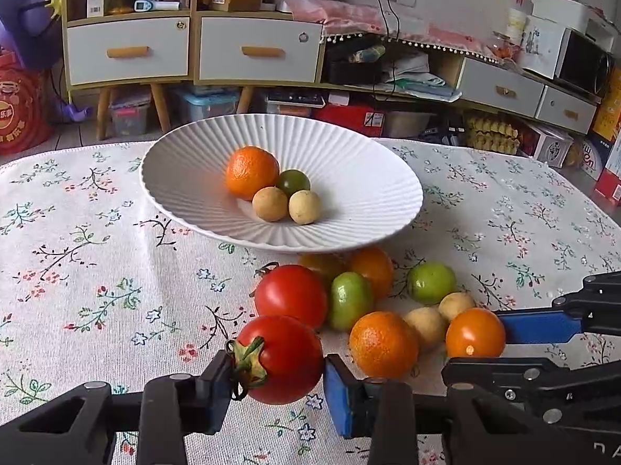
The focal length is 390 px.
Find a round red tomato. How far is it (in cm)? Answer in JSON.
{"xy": [279, 351], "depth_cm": 14.0}
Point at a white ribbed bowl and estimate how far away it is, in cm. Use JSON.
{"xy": [369, 192], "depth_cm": 29.0}
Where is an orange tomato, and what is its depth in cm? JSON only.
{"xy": [477, 332], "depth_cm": 15.6}
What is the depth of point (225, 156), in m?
0.315
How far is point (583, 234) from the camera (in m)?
0.344
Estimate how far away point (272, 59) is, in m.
1.014
